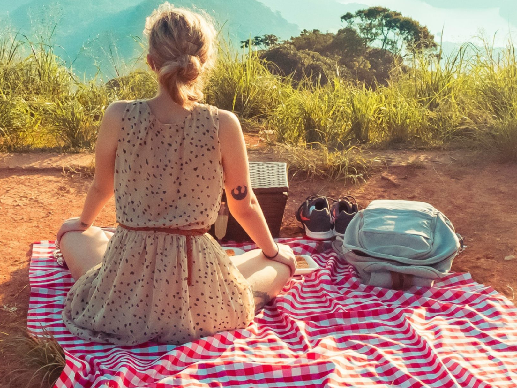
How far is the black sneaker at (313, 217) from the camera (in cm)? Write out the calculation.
Opposite edges: (315, 195), (315, 239)
Actual size across the line of sight ≈ 24.8 cm
Apparent size = 239 − 195 = 44 px
Focal length ≈ 750 px
Depth = focal length × actual size / apparent size = 750 × 24.8 / 44 = 422.7 cm
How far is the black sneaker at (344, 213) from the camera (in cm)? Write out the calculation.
Opposite edges: (354, 199), (334, 230)
Actual size across the line of sight ≈ 21.0 cm
Apparent size = √((354 − 334)² + (230 − 199)²) = 37 px
Depth = focal length × actual size / apparent size = 750 × 21.0 / 37 = 425.7 cm
